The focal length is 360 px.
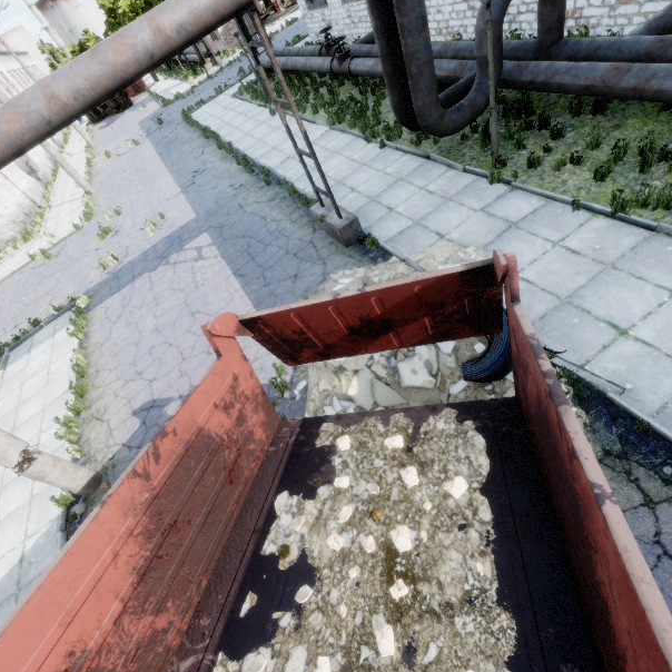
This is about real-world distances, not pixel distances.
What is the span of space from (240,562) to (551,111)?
473 inches

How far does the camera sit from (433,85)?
26.2 ft

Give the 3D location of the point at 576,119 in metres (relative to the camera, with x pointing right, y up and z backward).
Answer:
(5.90, 5.29, -8.88)

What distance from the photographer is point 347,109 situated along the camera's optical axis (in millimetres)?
14681

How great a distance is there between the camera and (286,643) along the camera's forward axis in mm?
2567

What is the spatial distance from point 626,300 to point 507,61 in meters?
7.40

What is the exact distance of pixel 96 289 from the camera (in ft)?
44.9

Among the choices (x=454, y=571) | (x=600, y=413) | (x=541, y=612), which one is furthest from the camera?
(x=600, y=413)

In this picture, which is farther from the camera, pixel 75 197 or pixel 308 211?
pixel 75 197

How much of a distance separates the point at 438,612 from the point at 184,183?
19.4 metres

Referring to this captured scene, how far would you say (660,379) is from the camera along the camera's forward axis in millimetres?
4763

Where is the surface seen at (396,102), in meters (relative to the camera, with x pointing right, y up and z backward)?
(1.50, 5.76, -8.97)

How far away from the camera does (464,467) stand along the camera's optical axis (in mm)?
3329

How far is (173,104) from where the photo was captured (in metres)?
32.5

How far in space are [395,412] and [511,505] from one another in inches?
64.1

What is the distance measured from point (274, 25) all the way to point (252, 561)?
4950cm

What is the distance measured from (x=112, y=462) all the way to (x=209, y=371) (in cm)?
578

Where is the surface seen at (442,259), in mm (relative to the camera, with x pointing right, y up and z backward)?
(2250, 1601, -7584)

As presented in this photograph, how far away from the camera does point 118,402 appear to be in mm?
8884

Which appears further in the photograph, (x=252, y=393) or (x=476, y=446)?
(x=252, y=393)

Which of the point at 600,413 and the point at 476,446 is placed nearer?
the point at 476,446

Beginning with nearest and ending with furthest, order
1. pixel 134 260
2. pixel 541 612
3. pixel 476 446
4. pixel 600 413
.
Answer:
pixel 541 612, pixel 476 446, pixel 600 413, pixel 134 260

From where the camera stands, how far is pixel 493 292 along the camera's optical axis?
12.2 ft
